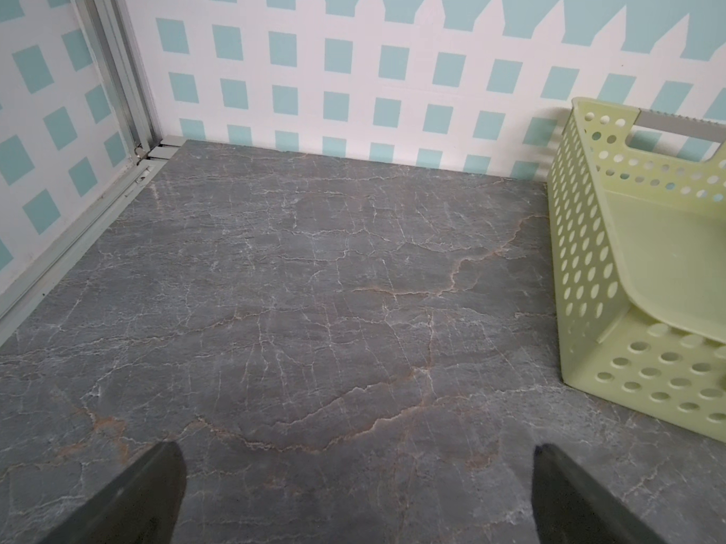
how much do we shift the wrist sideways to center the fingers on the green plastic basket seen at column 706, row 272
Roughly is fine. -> Right by 13 inches.
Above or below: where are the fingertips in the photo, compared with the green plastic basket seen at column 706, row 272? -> Below.
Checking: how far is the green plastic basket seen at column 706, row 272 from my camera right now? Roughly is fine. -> About 13 inches.
